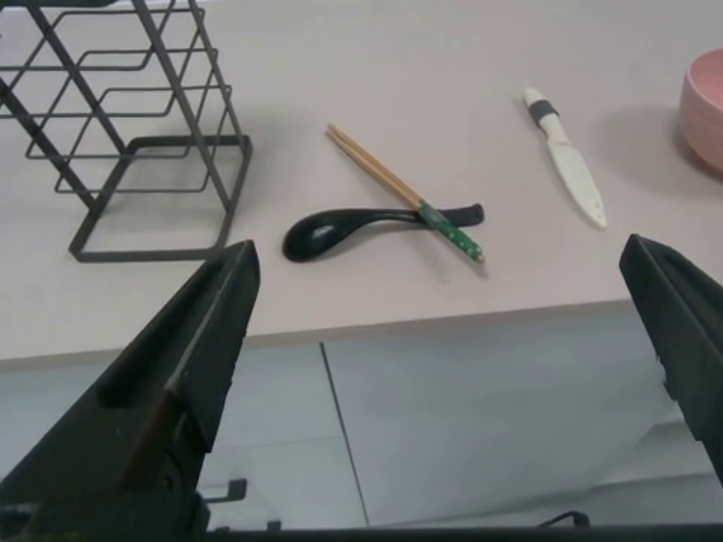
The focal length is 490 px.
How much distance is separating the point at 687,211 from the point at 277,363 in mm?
371

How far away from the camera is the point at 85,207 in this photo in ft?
1.475

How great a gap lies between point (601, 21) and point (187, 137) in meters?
0.601

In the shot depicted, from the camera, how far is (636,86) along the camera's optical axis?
21.78 inches

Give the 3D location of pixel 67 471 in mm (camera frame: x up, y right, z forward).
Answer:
(-27, -39, 69)

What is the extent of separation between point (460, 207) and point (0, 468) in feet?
1.775

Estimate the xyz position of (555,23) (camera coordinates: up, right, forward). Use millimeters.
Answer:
(356, 279, 683)

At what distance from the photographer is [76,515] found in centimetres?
6.3

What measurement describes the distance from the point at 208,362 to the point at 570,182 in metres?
0.400

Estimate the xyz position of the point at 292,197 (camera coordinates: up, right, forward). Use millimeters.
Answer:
(64, -58, 438)

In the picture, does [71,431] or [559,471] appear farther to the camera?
[559,471]

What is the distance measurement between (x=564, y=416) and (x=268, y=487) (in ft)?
1.289

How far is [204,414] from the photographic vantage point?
0.092 meters

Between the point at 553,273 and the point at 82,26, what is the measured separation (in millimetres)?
709

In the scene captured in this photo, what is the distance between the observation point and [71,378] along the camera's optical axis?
1.308 feet

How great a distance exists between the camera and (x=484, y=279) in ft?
1.190

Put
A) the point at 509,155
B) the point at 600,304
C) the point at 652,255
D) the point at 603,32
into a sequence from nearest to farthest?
the point at 652,255, the point at 600,304, the point at 509,155, the point at 603,32

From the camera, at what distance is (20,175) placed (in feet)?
1.598

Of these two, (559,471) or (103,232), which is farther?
(559,471)

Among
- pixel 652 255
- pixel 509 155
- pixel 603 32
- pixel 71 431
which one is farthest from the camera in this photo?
pixel 603 32

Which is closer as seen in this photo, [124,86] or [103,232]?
[103,232]

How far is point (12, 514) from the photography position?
6.6cm

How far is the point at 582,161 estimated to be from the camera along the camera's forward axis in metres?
0.435
